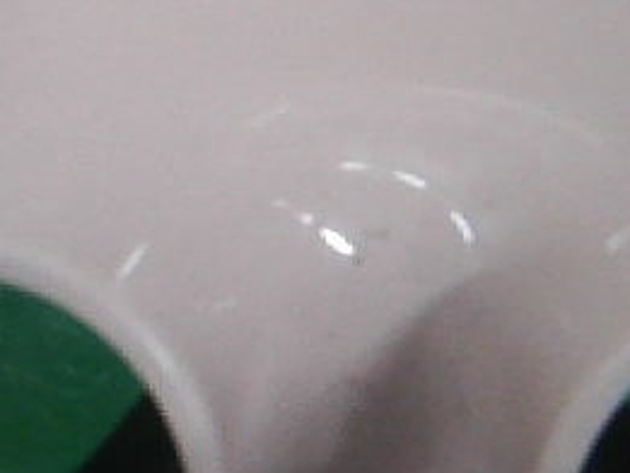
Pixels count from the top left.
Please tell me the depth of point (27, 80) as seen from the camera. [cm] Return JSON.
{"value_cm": 11}

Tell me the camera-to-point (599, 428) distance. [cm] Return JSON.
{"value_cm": 10}

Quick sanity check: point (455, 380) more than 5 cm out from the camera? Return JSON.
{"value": true}

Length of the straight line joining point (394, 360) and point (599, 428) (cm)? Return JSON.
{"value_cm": 2}

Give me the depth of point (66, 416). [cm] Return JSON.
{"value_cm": 19}

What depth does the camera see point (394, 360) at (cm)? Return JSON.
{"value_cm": 10}

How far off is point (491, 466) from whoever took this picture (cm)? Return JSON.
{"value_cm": 10}

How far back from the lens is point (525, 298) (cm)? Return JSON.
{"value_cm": 10}

